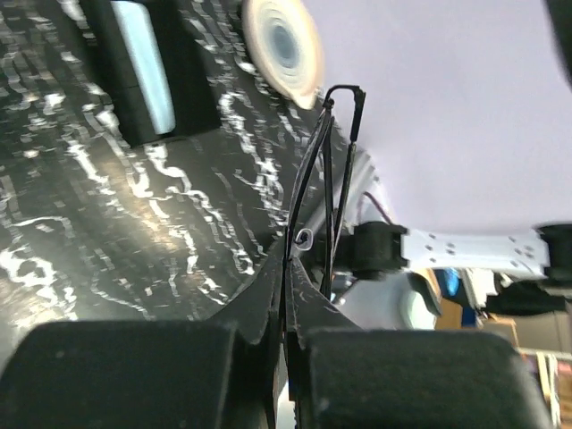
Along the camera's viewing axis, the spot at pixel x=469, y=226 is 823 millimetres out.
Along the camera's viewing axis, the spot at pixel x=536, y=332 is 3401 millimetres out.
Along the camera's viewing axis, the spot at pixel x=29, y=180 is 293 millimetres out.
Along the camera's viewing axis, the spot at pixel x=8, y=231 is 278 millimetres out.
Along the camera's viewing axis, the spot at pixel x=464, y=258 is 490 millimetres out.
